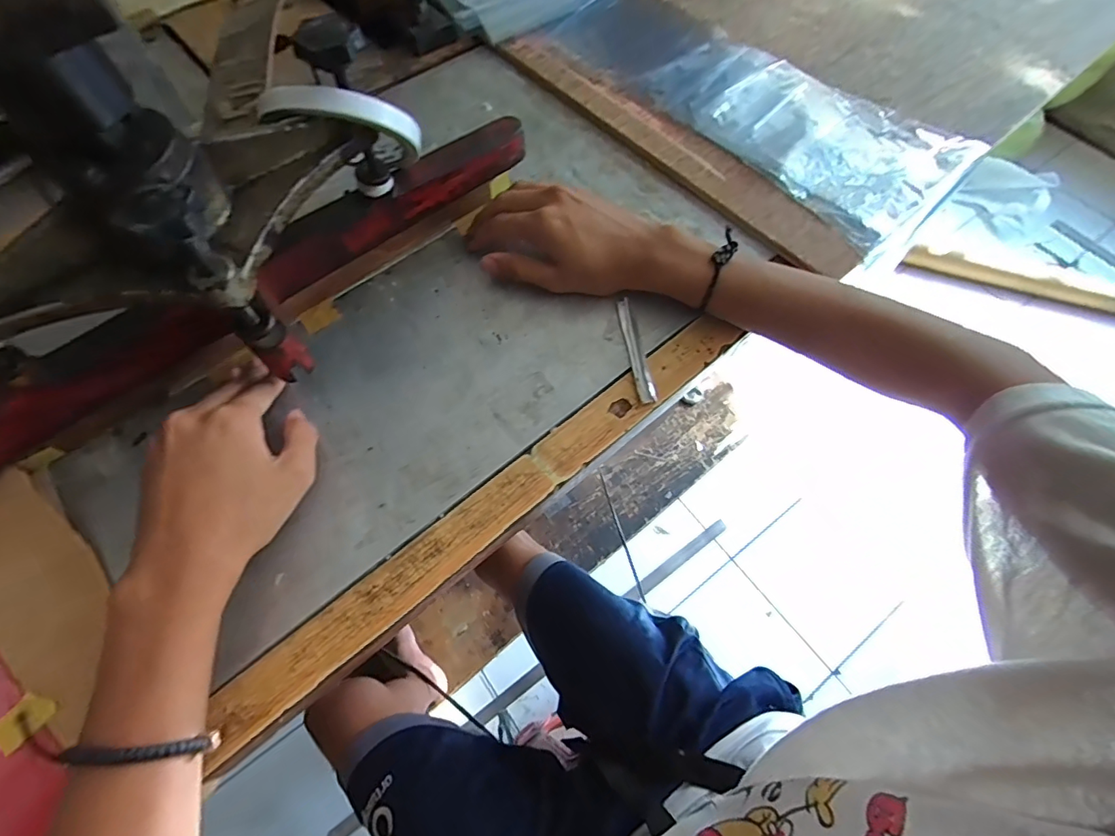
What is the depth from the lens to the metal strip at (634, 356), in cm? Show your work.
Edges: (622, 296), (649, 404)
Physical size parallel to the image plane ~ 8.2 cm
Apparent size = sqrt((649 - 622)**2 + (404 - 296)**2) = 111 px
Focal length ~ 500 px
Distance from the camera = focal length * physical size / apparent size = 500 * 8.2 / 111 = 36.9 cm
